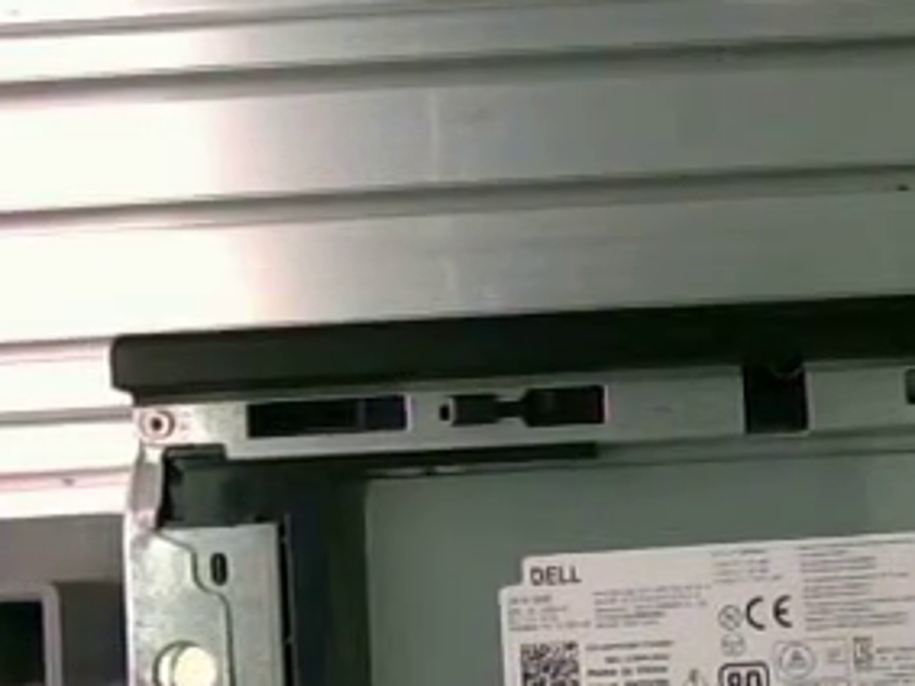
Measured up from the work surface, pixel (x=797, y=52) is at 0 mm.
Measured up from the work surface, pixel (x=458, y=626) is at 155 mm.
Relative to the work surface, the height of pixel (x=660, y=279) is 0 mm.
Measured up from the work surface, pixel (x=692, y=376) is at 166 mm.
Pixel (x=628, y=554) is 155 mm above the work surface.
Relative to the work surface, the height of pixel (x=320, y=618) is 164 mm.
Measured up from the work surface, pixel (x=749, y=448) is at 157 mm.
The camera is 381 mm above the work surface.
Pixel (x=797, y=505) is 156 mm above the work surface.
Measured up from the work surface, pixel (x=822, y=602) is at 155 mm.
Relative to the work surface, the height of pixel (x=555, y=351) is 167 mm.
